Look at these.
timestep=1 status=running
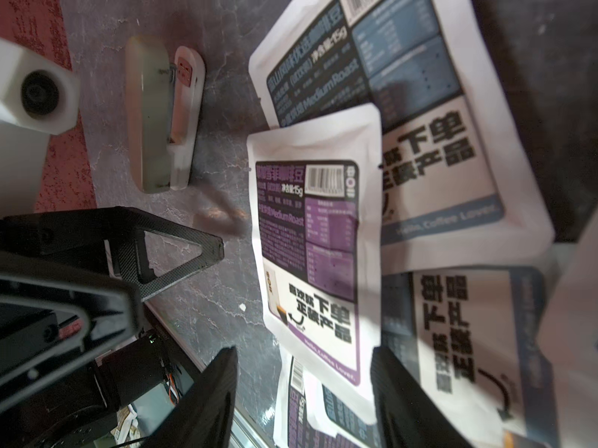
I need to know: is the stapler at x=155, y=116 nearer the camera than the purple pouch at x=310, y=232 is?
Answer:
No
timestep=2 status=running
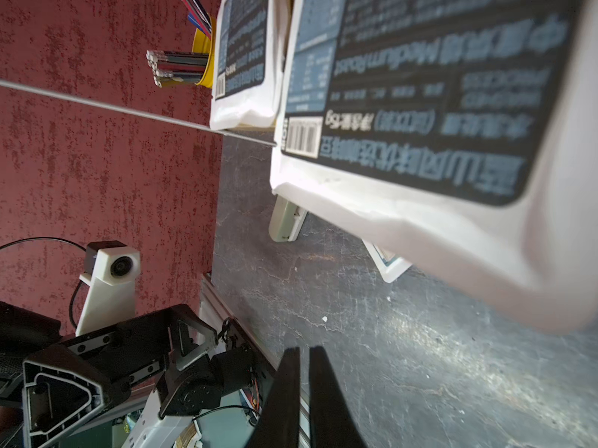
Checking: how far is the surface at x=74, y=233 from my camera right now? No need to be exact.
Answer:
About 21 inches
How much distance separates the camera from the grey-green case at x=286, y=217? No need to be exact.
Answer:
About 13 inches
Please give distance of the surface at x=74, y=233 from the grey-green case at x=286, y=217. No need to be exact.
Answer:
About 19 inches
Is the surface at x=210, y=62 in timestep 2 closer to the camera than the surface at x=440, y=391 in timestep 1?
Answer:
No
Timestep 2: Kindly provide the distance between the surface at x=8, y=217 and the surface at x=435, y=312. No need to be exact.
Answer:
About 28 inches
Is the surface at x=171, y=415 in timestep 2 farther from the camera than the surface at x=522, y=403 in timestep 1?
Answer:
Yes
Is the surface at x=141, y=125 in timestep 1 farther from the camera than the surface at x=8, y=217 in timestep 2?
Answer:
No
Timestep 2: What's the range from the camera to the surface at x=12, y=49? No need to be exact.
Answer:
About 17 inches
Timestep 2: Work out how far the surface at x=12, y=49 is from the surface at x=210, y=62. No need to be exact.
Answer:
About 15 inches
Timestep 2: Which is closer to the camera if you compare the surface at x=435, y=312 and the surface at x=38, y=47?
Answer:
The surface at x=435, y=312
